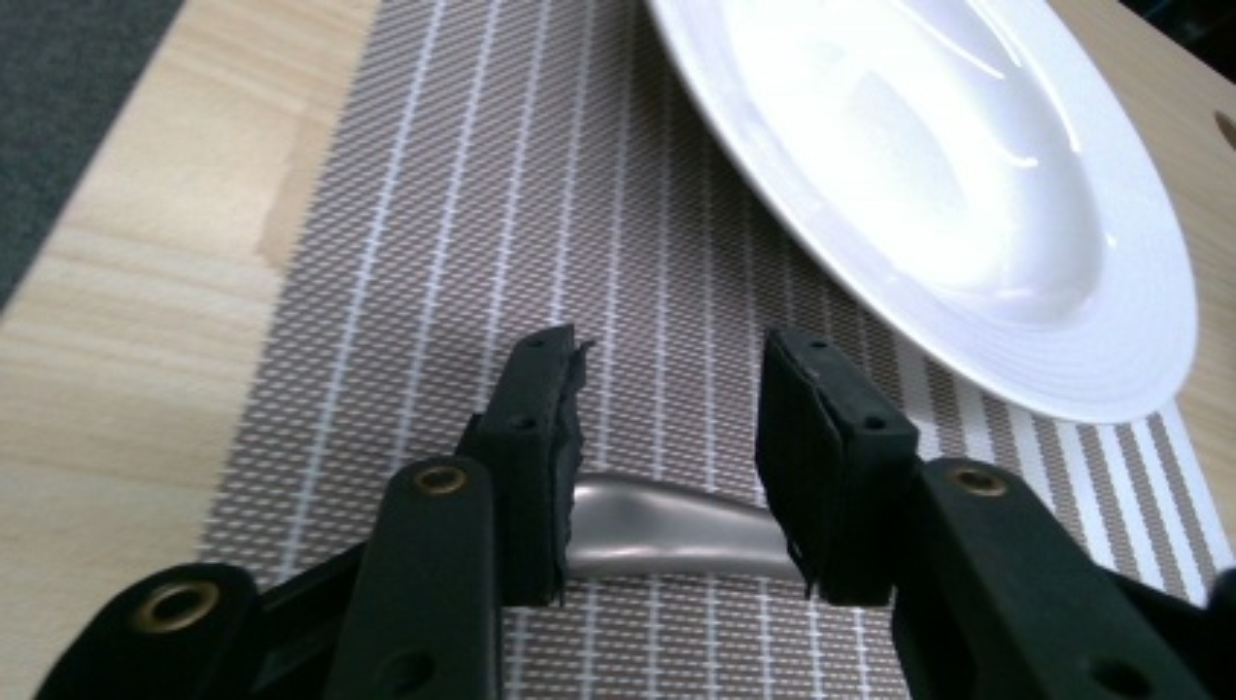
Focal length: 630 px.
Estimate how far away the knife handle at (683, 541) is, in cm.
10.4
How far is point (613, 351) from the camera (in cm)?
13.7
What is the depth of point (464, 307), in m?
0.126
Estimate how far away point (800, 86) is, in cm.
20.1
